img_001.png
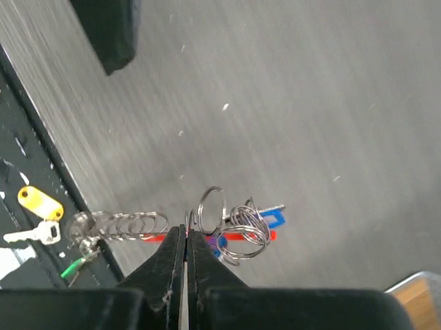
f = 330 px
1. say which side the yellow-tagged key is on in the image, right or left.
left
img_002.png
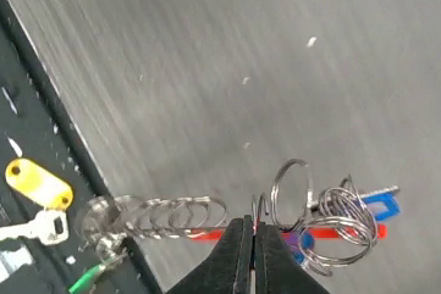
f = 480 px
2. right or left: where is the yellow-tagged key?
left
